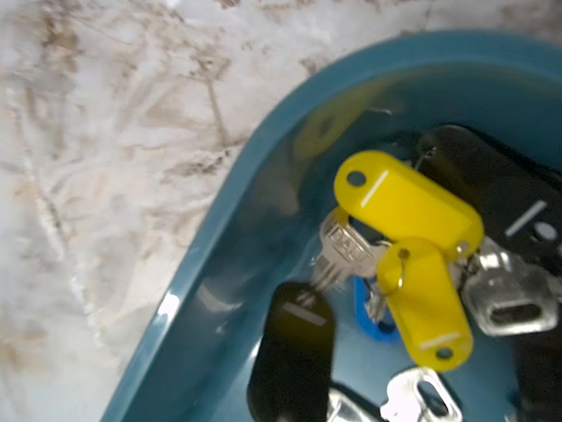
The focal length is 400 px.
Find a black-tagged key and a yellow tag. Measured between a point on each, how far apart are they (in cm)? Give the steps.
Black-tagged key: at (547, 220), depth ≈ 11.1 cm
Yellow tag: at (382, 190), depth ≈ 12.2 cm
Gap across the image ≈ 4.5 cm
Depth gap = 12.2 − 11.1 = 1.1 cm
Total distance = √(gap across the image² + depth gap²) = √(4.5² + 1.1²) = 4.6 cm
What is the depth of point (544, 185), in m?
0.11
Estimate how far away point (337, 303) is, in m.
0.15
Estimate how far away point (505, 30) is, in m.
0.13
